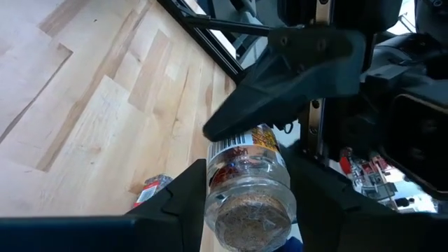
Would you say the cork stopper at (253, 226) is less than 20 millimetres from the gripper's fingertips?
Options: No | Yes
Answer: No
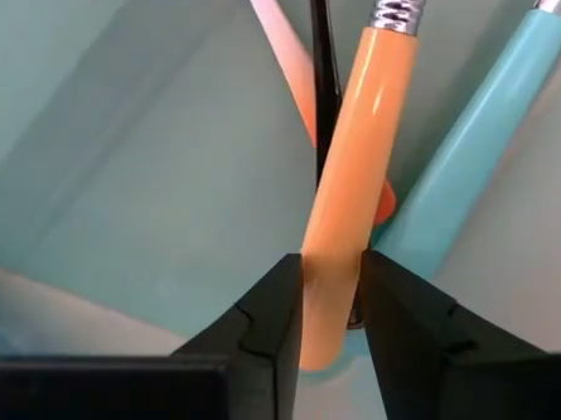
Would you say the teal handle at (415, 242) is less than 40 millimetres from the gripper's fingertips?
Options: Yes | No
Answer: Yes
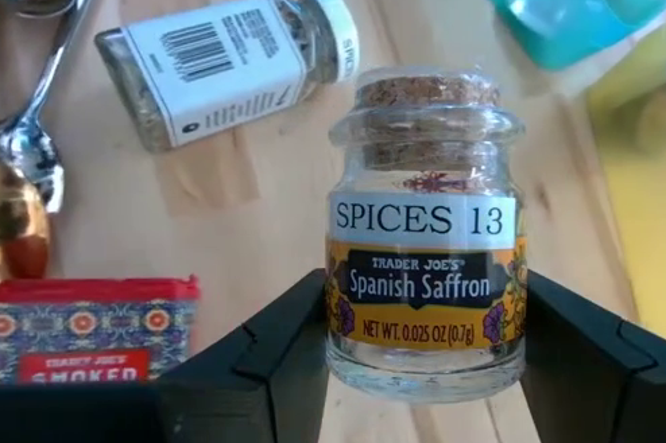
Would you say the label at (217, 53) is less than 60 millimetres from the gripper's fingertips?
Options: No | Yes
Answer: No
